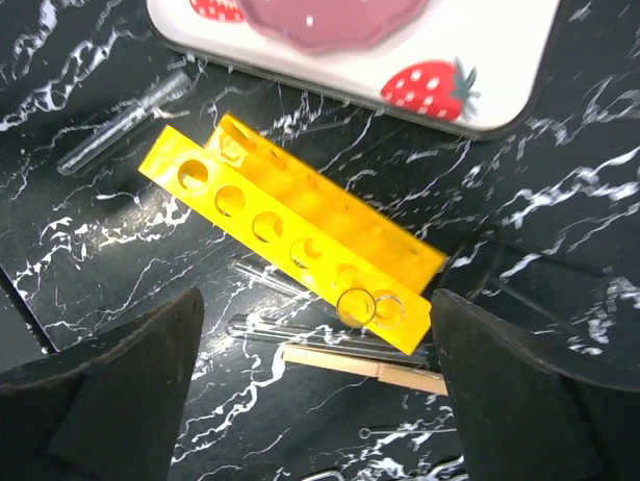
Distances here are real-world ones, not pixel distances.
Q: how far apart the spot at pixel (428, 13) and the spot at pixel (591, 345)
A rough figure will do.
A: about 328 mm
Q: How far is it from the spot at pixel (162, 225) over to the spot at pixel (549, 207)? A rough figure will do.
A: about 351 mm
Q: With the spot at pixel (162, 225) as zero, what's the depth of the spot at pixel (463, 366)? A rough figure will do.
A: about -263 mm
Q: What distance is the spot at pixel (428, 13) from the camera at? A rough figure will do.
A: about 355 mm
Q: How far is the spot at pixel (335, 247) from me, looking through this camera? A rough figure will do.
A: about 280 mm
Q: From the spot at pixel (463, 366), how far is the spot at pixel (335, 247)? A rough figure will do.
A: about 171 mm
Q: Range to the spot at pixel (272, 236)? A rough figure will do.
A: about 284 mm
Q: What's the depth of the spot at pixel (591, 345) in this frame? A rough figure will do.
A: about 360 mm
